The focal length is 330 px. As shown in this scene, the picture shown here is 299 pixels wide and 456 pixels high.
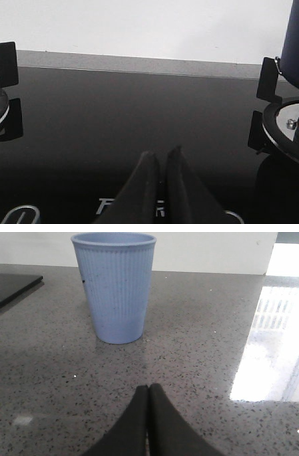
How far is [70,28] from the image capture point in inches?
20.95

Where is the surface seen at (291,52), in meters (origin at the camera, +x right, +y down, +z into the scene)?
(0.126, -0.053, 0.285)

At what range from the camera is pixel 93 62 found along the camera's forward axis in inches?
20.21

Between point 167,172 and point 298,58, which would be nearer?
point 167,172

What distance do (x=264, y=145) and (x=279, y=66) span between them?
0.08m

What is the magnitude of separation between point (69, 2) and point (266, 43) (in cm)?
33.0

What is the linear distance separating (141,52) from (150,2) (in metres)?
0.08

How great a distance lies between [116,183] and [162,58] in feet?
1.09

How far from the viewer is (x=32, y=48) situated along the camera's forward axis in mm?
548

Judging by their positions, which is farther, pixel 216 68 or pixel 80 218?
pixel 216 68

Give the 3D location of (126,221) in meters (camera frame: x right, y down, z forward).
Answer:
(-0.005, 0.024, 0.074)

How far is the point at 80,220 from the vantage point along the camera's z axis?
0.733 ft

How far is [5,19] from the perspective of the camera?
1.725 ft

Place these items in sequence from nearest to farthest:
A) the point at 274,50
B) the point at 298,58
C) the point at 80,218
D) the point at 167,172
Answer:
the point at 167,172
the point at 80,218
the point at 298,58
the point at 274,50

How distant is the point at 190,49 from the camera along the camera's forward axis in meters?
0.55

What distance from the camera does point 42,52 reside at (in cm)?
54.9

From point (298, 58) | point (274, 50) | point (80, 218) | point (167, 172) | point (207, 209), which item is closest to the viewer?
point (207, 209)

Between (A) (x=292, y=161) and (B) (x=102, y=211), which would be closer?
(B) (x=102, y=211)

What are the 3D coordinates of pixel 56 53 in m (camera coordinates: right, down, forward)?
(-0.153, -0.096, 0.542)

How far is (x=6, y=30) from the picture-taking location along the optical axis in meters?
0.54

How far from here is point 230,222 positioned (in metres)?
0.07

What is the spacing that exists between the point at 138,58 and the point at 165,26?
71 mm

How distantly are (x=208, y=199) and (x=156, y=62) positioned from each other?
1.519 ft
